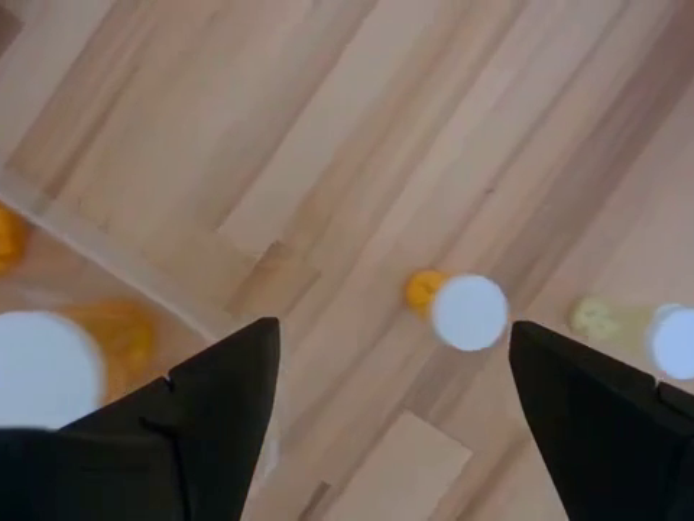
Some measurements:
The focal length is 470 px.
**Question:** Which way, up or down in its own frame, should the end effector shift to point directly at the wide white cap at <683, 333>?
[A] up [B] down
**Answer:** B

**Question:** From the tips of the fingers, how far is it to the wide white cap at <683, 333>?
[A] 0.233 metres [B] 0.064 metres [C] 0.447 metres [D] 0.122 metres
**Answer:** D

